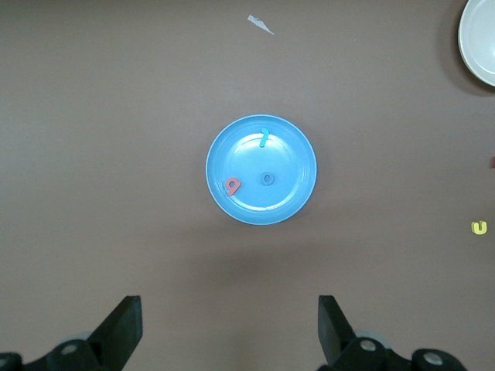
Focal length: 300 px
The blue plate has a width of 19.7 cm.
